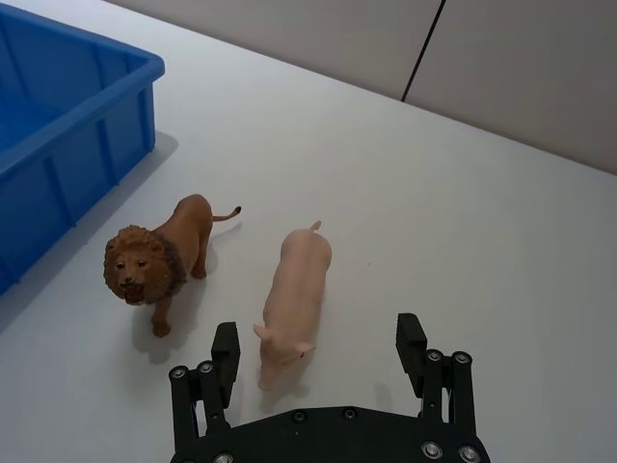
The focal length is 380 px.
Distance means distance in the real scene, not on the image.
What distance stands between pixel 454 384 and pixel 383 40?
42.2 centimetres

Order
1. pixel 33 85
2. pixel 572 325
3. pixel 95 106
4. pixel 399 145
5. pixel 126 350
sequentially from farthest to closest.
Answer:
pixel 399 145, pixel 33 85, pixel 572 325, pixel 95 106, pixel 126 350

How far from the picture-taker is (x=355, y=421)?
108mm

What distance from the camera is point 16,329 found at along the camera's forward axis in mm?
191

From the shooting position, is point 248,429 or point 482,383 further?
point 482,383

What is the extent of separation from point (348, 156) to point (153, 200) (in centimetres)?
18.4

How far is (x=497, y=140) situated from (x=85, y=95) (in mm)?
440

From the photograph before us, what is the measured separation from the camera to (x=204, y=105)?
376 mm

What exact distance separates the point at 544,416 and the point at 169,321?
0.729 feet

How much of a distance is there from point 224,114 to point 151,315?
0.751ft

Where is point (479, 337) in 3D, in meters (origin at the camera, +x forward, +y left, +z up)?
(0.249, -0.114, -0.069)

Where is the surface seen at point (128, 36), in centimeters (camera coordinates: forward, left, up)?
(44.7, 21.1, 23.2)

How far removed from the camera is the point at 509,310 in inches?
10.66

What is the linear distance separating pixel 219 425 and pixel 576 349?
25.4 cm

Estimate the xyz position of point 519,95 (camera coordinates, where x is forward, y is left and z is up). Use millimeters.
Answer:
(445, -251, 162)

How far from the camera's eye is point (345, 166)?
0.354 m

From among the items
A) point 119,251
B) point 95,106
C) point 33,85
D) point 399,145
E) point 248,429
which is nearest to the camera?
point 248,429

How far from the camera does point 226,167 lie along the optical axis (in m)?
0.315

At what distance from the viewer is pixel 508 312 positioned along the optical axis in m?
0.269

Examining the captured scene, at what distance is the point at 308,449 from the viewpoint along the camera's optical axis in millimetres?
100

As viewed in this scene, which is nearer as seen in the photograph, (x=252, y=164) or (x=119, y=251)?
(x=119, y=251)

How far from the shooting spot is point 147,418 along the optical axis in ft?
0.577
